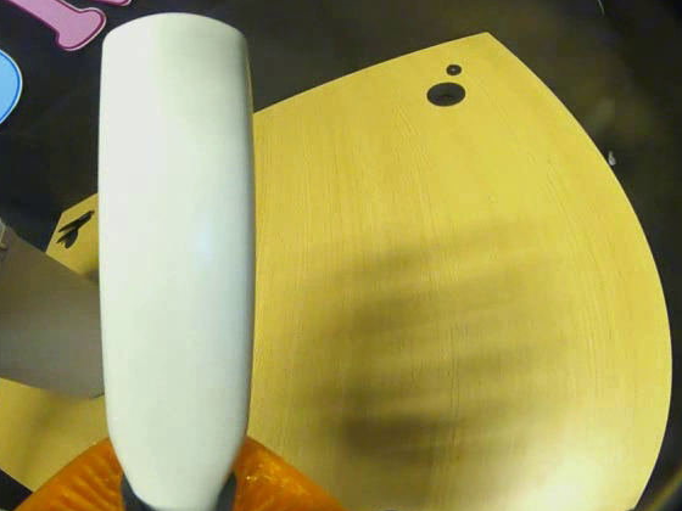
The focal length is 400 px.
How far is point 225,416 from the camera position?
3.22 inches

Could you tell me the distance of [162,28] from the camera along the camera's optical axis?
0.07 metres

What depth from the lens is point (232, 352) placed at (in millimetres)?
82

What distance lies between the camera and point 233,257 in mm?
81

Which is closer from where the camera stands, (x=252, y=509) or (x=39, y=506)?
(x=39, y=506)

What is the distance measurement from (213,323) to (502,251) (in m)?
0.31

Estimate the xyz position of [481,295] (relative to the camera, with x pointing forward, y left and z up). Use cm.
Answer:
(32.0, -12.5, -3.5)

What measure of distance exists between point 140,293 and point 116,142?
0.127 feet

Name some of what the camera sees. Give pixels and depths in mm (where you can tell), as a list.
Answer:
- broom (174, 287): 74 mm
- garbage bin (14, 309)

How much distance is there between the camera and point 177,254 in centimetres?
7.4

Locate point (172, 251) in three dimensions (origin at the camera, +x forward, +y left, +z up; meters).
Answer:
(0.073, 0.034, 0.001)

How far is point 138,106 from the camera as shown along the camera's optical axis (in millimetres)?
71

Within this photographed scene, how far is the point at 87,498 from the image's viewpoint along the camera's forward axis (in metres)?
0.06

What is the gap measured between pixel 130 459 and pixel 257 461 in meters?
0.04

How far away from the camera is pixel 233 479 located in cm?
8.9

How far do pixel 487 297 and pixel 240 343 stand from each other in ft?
0.91
